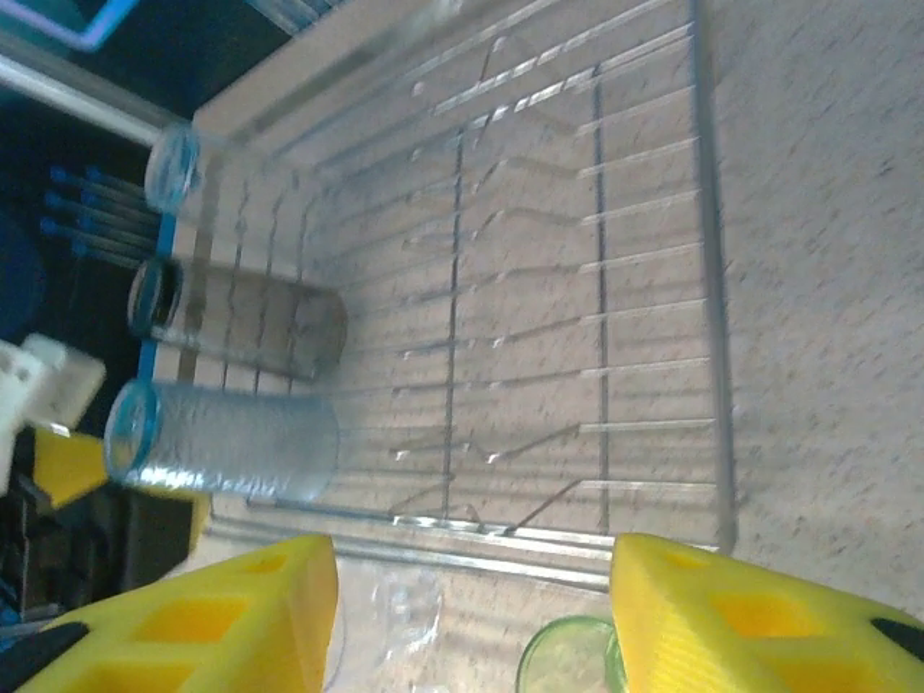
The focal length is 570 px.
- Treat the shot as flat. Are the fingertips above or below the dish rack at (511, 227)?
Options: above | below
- below
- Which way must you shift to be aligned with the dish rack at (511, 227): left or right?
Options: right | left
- right
